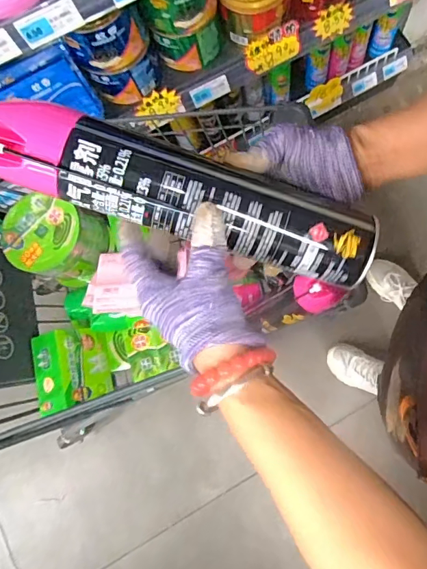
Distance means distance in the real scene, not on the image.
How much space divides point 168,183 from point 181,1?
561mm

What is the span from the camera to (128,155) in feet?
1.04

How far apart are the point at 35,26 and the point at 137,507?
1131 millimetres

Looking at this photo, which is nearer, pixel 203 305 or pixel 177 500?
pixel 203 305

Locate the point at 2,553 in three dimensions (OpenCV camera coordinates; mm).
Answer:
(-547, 713, 1355)

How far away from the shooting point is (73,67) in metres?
0.84

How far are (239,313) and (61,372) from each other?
0.55 m

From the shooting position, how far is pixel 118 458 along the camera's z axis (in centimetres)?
128.5

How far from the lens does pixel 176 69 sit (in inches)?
35.27

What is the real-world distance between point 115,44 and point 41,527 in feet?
3.96

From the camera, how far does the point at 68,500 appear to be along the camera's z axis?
4.268 ft

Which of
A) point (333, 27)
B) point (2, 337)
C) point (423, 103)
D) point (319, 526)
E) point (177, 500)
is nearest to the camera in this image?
point (319, 526)

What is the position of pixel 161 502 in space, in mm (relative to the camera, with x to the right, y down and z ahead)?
(-124, 567, 1255)

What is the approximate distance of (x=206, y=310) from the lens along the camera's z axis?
30.5 cm

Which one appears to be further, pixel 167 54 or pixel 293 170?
pixel 167 54

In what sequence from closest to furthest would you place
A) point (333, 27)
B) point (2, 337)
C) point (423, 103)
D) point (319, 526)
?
point (319, 526)
point (423, 103)
point (2, 337)
point (333, 27)

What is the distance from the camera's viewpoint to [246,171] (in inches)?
13.57

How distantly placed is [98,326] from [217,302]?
510 millimetres

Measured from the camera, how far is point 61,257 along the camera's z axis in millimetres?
785

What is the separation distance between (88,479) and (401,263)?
3.449ft

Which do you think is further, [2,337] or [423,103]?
[2,337]

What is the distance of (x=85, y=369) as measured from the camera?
0.80 metres

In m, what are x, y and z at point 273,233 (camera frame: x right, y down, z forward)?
(0.048, -0.040, 0.338)
